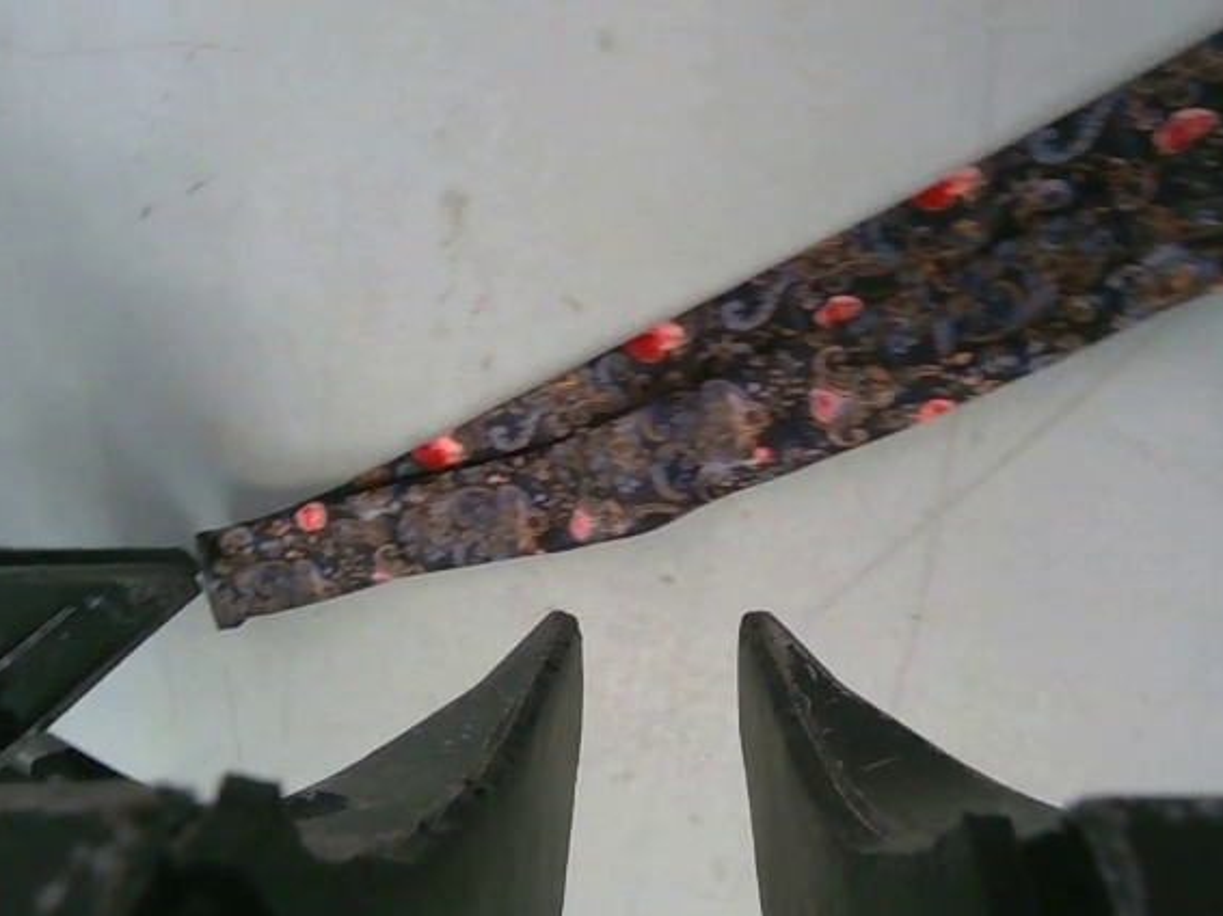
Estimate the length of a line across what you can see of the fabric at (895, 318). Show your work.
True size ≈ 5.5 cm
Edge pixels: (856, 225), (937, 416)
Size in pixels = sqrt((937 - 856)^2 + (416 - 225)^2) = 207 px
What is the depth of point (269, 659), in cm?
36.8
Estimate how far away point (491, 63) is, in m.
0.29
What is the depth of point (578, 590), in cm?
30.2
